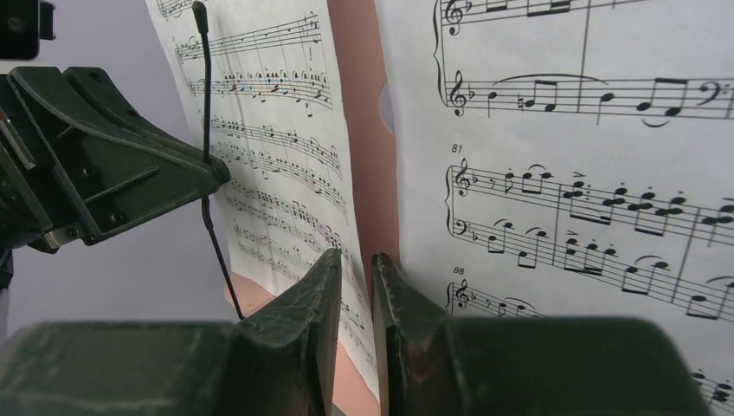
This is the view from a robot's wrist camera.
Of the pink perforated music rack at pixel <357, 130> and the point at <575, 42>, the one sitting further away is the pink perforated music rack at pixel <357, 130>.
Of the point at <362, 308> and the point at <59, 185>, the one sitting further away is the point at <59, 185>.
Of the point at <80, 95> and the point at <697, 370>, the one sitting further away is the point at <80, 95>.
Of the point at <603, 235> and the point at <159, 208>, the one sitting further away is the point at <159, 208>.
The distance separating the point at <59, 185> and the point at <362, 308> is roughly 7.4 in.
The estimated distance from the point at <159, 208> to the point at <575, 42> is 8.5 in.
